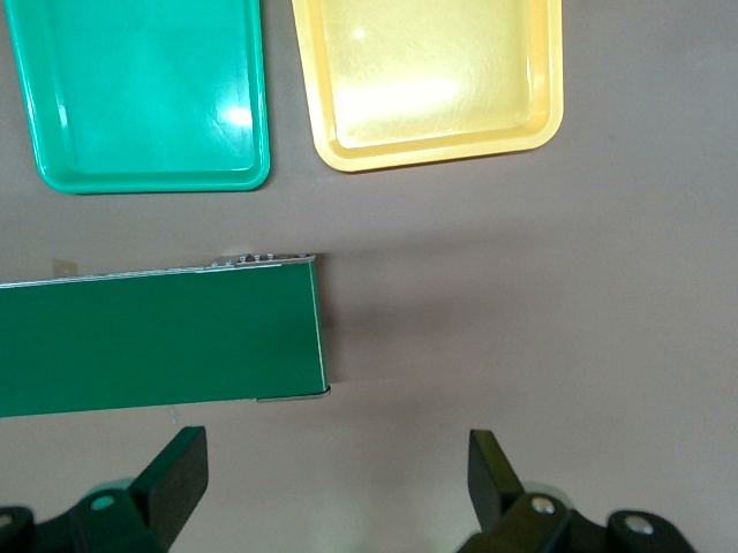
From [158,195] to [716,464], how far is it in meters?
0.803

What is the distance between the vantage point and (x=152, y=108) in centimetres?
48.7

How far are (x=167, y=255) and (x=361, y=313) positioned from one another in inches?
9.49

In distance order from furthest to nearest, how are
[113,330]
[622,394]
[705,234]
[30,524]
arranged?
[622,394], [705,234], [113,330], [30,524]

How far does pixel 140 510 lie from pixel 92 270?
0.508m

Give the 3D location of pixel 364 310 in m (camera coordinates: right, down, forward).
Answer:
(-0.008, 0.039, 0.545)

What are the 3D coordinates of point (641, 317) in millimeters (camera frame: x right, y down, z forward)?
(336, 49, 551)

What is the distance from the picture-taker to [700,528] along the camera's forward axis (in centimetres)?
63.0

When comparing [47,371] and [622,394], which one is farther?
[622,394]

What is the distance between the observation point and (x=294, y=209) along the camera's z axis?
51.5 cm

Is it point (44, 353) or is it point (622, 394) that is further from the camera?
point (622, 394)

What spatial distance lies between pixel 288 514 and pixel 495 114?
1.917 feet

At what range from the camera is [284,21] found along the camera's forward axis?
1.530 feet

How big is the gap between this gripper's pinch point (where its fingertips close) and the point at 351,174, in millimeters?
386

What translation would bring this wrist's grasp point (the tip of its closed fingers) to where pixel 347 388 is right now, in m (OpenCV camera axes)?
(-0.020, 0.082, 0.408)

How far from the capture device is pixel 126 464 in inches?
23.51

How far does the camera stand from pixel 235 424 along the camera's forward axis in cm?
58.3

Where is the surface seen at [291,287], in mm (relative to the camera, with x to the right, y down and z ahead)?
(-85, 10, 470)

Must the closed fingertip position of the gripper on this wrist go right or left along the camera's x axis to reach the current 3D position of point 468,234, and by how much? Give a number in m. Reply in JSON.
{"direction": "right", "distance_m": 0.124}

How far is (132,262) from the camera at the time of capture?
0.529 m

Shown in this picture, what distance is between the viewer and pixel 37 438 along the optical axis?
586 millimetres

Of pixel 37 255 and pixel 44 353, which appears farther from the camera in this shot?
pixel 37 255

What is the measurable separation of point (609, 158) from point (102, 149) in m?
0.573

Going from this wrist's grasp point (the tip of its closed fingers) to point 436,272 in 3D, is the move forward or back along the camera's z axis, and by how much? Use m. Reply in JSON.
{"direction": "forward", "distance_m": 0.371}

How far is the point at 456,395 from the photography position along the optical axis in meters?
0.575

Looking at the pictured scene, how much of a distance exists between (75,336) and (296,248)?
0.257m

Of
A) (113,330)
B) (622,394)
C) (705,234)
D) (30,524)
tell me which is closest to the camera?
(30,524)
